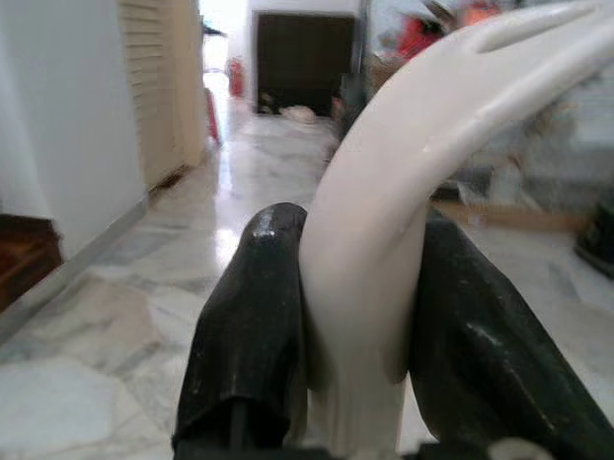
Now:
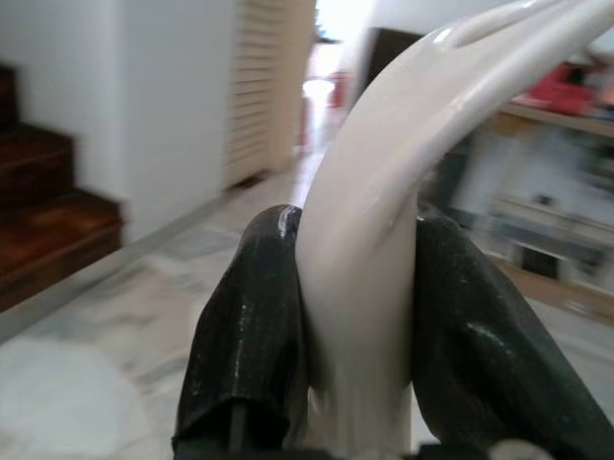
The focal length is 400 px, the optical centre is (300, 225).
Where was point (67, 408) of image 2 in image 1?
[53, 412]
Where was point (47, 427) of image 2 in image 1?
[39, 434]
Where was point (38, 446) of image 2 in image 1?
[35, 451]
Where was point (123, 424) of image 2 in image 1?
[113, 410]
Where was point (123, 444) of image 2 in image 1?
[118, 425]
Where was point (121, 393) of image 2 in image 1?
[103, 386]
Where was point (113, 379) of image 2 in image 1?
[90, 377]
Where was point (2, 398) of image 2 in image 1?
out of view
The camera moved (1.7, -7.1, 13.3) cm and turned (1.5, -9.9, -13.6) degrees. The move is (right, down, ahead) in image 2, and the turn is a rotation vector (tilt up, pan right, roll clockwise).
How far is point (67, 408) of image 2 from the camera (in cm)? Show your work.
Same point in image 1: (53, 412)
Lens distortion: small
With the camera's turn undone = (53, 412) rotated by (-1.5, 9.9, 13.6) degrees = (104, 356)
Parallax in y = 356 − 408 = -52 px
Pixels from centre = 356 − 225 = 131 px
Depth = (focal length × move down − pixels from centre × move ahead) / parallax = (400 × (-7.1) − 131 × 13.3) / (-52) = (-2840 − 1742.3) / (-52) = -4582.3 / (-52) = 88.1 cm
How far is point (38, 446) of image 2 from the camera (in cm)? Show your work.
Same point in image 1: (35, 451)
Lens distortion: small
With the camera's turn undone = (35, 451) rotated by (-1.5, 9.9, 13.6) degrees = (81, 386)
Parallax in y = 386 − 446 = -60 px
Pixels from centre = 386 − 225 = 161 px
Depth = (focal length × move down − pixels from centre × move ahead) / parallax = (400 × (-7.1) − 161 × 13.3) / (-60) = (-2840 − 2141.3) / (-60) = -4981.3 / (-60) = 83.0 cm
